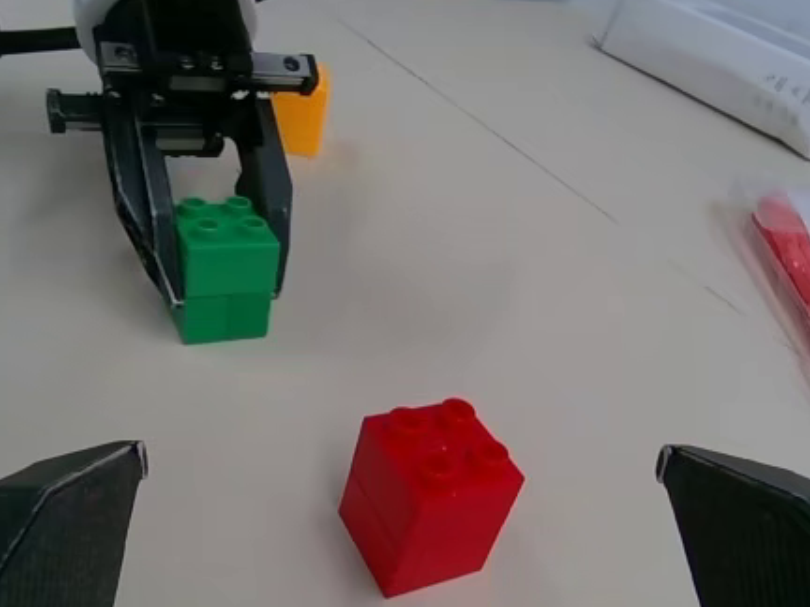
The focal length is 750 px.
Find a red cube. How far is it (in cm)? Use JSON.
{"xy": [435, 482], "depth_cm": 17.2}
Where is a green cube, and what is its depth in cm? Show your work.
Pixel: (227, 242)
Edges: (180, 249), (277, 244)
Span in the image = √((277 - 180)² + (249 - 244)²) = 97 px
True span ≈ 3.0 cm
Distance = focal length · true span / span in the image = 750 · 3.0 / 97 = 23.2 cm
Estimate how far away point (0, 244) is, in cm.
26.8
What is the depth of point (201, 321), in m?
0.245
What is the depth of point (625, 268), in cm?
36.5
